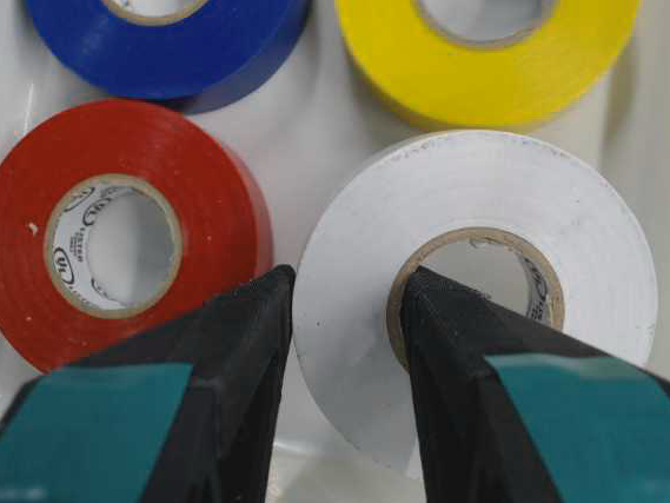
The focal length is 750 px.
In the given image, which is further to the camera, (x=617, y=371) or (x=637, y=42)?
(x=637, y=42)

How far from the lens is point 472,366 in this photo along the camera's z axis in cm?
8.8

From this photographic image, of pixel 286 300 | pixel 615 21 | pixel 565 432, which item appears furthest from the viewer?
pixel 615 21

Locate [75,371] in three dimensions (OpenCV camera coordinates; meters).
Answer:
(-0.029, 0.013, 0.083)

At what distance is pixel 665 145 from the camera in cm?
19.2

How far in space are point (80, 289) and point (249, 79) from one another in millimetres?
70

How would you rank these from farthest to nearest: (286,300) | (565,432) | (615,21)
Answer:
(615,21) → (286,300) → (565,432)

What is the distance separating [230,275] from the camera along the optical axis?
181 mm

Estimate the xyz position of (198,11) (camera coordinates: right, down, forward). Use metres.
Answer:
(-0.034, -0.059, 0.185)

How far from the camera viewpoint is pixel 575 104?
195 mm

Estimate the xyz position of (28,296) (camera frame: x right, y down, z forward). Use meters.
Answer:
(-0.077, 0.011, 0.187)

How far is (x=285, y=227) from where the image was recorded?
0.200 meters

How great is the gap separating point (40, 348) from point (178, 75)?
7.6 cm

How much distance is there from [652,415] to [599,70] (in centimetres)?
12.1

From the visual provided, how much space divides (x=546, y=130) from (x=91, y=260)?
0.127 metres

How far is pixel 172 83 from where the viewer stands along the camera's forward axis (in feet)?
0.607

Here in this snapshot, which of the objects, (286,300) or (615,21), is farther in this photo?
(615,21)

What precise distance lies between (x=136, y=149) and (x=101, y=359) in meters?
0.102

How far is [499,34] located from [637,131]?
4.3 cm

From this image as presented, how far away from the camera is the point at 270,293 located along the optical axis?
13.3cm

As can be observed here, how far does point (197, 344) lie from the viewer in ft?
0.324

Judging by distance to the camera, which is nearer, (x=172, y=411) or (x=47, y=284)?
(x=172, y=411)

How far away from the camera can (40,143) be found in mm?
188
